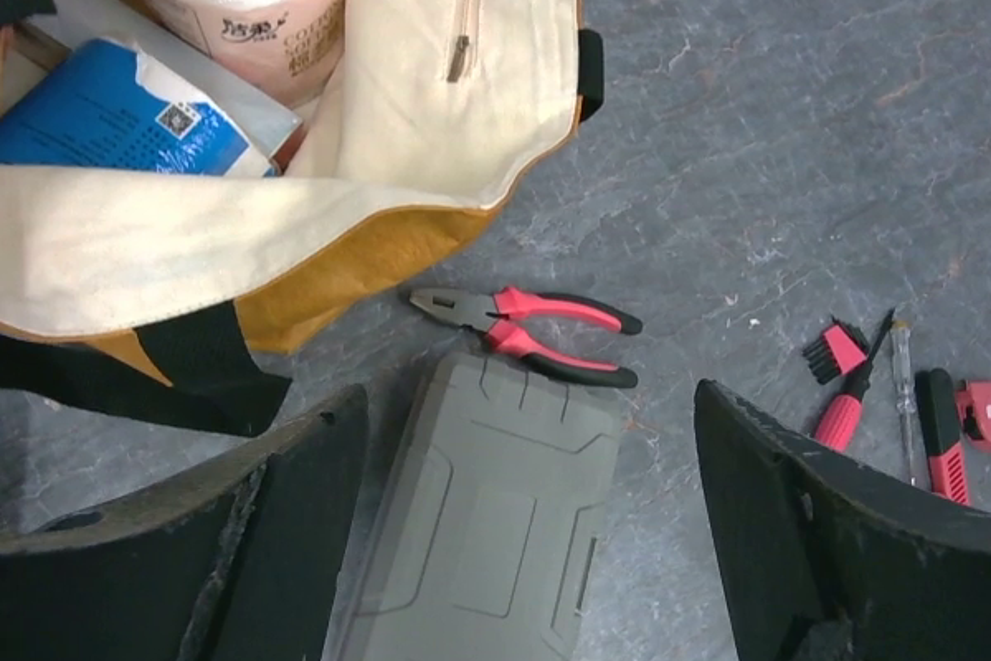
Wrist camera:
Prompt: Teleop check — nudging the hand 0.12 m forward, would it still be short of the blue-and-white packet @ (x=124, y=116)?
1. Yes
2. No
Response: 1

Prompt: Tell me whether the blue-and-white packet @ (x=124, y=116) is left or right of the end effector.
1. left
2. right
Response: 1

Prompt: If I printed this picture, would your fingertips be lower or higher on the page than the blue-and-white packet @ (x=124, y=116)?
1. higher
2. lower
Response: 2

